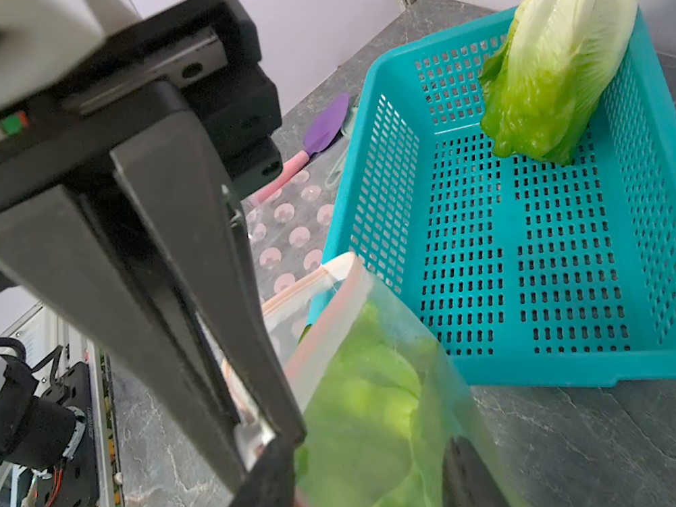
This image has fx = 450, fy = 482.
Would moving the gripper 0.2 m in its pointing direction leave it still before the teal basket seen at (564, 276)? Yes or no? yes
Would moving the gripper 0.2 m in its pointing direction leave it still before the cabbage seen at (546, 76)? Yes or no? yes
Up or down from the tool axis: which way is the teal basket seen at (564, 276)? For pointing at the teal basket seen at (564, 276), the required vertical shift in the gripper frame is down.
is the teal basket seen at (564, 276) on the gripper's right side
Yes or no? yes
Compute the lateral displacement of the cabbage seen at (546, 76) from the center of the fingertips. 6.0 in to the right to line up with the cabbage seen at (546, 76).
